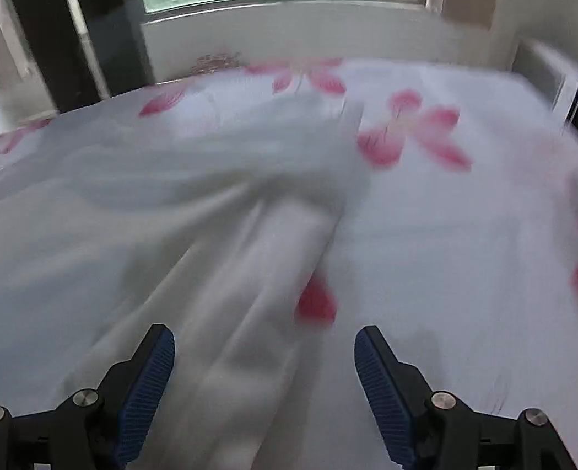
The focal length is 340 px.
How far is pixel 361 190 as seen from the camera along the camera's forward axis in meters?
0.195

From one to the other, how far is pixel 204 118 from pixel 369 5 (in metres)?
1.539

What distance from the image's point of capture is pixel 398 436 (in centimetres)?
7.5

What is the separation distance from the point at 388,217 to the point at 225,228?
89 millimetres

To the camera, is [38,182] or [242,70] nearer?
[38,182]

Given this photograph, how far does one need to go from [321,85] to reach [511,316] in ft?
0.780

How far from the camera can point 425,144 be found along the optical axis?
220mm

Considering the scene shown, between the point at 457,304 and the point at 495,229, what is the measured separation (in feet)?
0.192

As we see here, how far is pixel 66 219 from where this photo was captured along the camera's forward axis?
20.2 cm

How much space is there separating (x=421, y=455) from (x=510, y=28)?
79.61 inches

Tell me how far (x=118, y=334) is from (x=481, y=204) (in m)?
0.210

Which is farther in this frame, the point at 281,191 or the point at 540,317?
the point at 281,191

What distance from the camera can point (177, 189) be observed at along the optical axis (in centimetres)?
20.9

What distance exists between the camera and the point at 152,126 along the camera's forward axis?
26.6 centimetres

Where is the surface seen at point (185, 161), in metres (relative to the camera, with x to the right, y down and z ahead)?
(-0.071, -0.052, 0.228)

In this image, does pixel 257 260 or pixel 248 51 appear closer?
pixel 257 260

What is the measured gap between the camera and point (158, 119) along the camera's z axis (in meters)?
0.272

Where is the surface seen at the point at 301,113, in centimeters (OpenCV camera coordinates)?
(1.1, -9.4, 25.4)

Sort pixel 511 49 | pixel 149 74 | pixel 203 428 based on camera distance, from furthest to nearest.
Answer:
pixel 511 49, pixel 149 74, pixel 203 428

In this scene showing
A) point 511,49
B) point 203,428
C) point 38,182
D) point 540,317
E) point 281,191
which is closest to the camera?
point 203,428

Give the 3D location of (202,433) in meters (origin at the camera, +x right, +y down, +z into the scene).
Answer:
(-0.032, 0.074, 0.110)

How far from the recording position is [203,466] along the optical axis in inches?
4.07

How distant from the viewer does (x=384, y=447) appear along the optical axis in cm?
10.8
